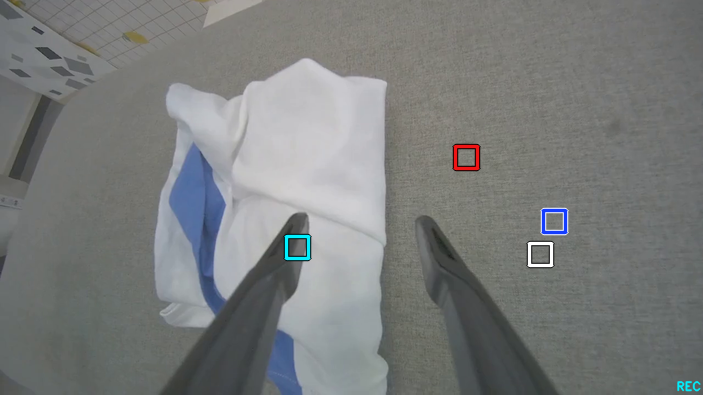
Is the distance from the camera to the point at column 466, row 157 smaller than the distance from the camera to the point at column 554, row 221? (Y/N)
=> N
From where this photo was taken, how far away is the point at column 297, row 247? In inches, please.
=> 3.6 in
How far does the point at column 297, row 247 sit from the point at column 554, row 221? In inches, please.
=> 5.5 in
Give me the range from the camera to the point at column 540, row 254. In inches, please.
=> 5.7 in
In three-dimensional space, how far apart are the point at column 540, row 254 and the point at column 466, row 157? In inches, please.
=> 2.7 in
